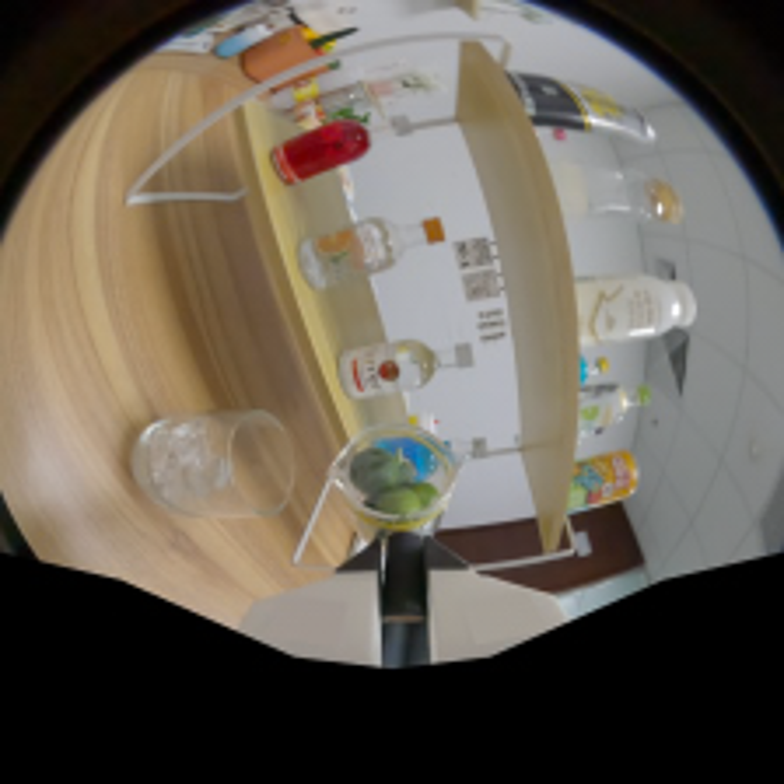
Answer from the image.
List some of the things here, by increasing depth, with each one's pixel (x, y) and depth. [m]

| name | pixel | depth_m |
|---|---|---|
| red bottle | [341, 141] | 0.146 |
| glass with ice | [190, 425] | 0.152 |
| white bottle | [610, 309] | 0.163 |
| clear liquor bottle | [372, 246] | 0.176 |
| clear bottle orange cap | [435, 232] | 0.178 |

